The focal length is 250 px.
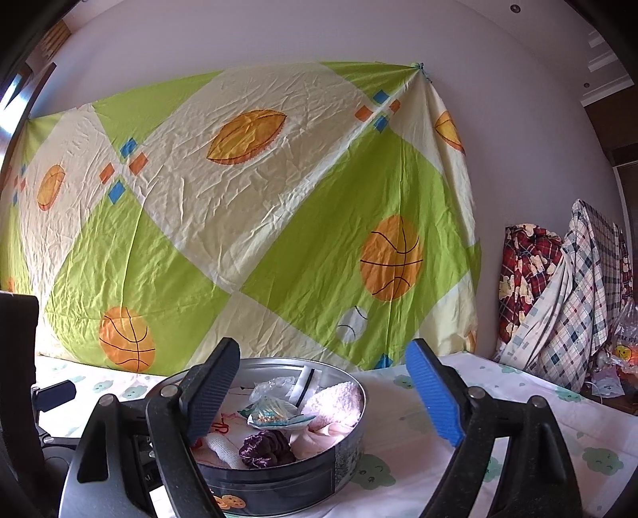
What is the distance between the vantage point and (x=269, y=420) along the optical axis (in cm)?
21.3

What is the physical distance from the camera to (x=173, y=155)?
0.366 m

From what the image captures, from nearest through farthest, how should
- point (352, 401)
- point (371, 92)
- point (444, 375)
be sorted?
point (444, 375) → point (352, 401) → point (371, 92)

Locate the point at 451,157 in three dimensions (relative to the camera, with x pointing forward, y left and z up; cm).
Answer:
(47.1, -30.5, 27.5)

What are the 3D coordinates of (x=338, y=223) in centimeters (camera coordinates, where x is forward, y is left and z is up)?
(45.2, -3.2, 9.5)

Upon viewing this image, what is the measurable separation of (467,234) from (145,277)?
2.134 ft

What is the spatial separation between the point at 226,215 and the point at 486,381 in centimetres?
54.0

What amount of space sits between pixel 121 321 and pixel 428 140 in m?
0.762

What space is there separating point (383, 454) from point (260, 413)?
14.4 centimetres

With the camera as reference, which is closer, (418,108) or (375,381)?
(375,381)

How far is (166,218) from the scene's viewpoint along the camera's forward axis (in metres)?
0.367

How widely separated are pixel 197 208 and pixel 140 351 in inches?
12.08

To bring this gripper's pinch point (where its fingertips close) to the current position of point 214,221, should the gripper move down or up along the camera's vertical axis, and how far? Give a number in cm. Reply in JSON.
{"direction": "up", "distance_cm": 12.8}

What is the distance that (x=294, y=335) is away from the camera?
447mm

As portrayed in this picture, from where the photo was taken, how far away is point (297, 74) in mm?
409

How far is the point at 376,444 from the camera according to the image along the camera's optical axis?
0.232 m

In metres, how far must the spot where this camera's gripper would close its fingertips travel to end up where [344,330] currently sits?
0.336

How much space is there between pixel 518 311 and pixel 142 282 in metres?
0.838

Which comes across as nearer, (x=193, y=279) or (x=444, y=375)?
(x=444, y=375)

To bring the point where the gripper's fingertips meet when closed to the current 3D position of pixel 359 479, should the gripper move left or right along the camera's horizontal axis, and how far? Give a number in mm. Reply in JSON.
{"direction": "right", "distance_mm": 36}

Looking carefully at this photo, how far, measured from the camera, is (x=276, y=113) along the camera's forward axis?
1.325 feet

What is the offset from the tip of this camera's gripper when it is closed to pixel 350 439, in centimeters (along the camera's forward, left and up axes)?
(4.3, -2.3, -10.3)

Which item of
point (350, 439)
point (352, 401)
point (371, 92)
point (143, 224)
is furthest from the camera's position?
point (371, 92)

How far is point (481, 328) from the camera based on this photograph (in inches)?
20.38

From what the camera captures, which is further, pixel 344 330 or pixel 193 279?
pixel 344 330

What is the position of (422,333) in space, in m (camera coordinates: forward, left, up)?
(0.477, -0.212, -0.125)

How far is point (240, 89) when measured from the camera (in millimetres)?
387
